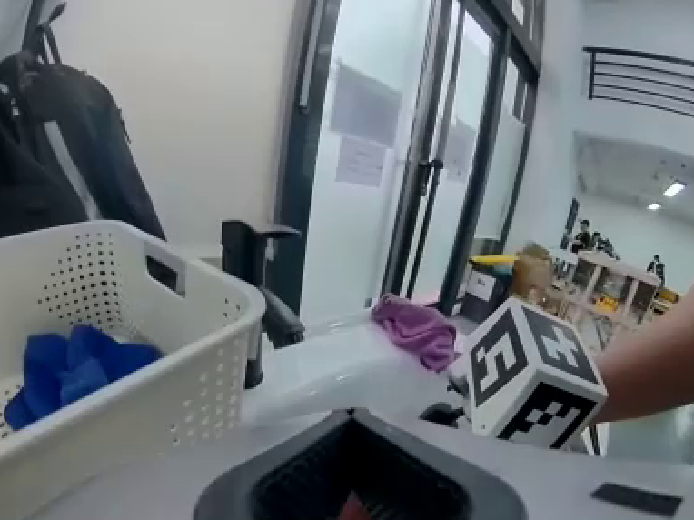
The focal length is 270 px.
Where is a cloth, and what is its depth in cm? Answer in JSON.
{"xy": [418, 330], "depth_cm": 39.2}
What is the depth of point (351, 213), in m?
1.369
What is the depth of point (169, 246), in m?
0.208
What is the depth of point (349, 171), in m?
1.266
